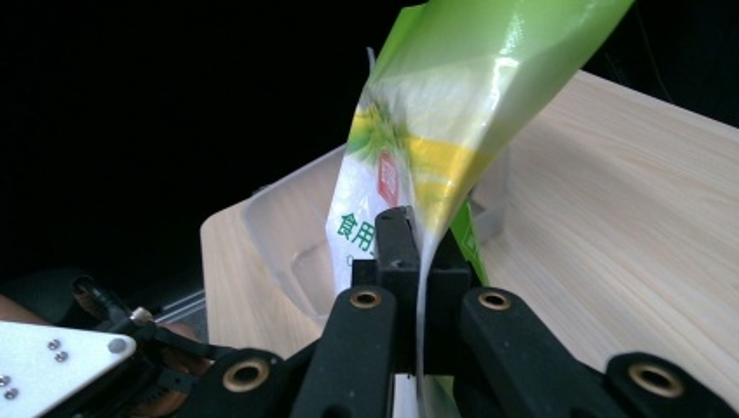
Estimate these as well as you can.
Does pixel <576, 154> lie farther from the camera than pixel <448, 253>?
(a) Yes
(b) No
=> (a)
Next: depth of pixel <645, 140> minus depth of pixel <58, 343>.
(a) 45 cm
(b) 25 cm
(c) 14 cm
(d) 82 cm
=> (b)
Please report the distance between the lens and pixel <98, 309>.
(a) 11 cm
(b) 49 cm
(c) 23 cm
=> (c)
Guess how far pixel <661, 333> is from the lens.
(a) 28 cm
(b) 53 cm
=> (a)
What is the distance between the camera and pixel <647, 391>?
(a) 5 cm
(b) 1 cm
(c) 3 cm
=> (a)
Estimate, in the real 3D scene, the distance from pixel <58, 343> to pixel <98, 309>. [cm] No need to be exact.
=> 5 cm
